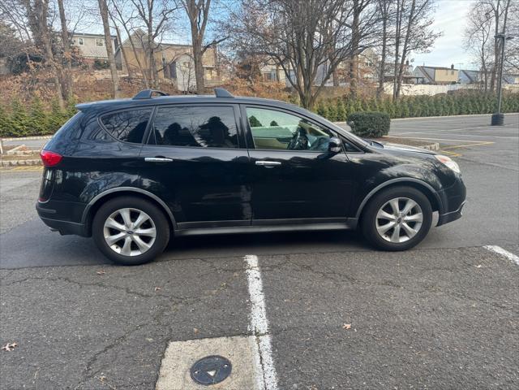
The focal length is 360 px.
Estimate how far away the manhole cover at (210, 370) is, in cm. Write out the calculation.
Edges: (189, 369), (232, 369)
True span ≈ 27.5 cm
Apparent span = 232 - 189 = 43 px
Depth = focal length · true span / apparent span = 360 · 27.5 / 43 = 230.2 cm
